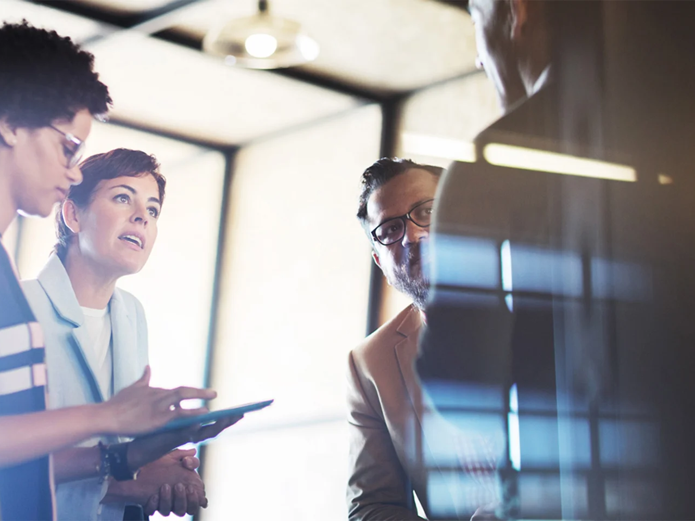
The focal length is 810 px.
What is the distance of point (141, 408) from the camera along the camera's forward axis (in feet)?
4.72

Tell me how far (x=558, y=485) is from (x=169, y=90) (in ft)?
3.55

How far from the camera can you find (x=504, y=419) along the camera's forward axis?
5.03 ft

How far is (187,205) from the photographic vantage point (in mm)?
1641

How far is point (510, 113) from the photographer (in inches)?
61.0

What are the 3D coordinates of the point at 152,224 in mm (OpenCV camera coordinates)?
(-384, -71, 1591)

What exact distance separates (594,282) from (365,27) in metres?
0.82

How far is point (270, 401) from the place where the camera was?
1625mm

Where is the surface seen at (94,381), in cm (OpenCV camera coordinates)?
(-45, 21, 143)

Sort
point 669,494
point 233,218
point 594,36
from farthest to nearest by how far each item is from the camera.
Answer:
point 233,218 → point 594,36 → point 669,494

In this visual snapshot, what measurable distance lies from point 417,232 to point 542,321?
0.44 metres

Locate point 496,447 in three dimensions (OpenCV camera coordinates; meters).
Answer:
(0.29, 0.36, 1.59)

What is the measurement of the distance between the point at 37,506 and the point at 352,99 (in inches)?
41.5

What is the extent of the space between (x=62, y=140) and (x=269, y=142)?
1.48ft

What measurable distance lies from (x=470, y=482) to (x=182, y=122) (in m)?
0.94

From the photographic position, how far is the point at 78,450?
137 cm

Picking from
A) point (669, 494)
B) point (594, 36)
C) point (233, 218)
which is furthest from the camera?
point (233, 218)

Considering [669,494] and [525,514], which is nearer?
[669,494]

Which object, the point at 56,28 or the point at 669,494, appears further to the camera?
the point at 56,28

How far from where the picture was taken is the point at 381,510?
1653 mm

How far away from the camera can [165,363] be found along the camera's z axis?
1.52 metres

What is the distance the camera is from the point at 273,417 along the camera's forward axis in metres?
1.62
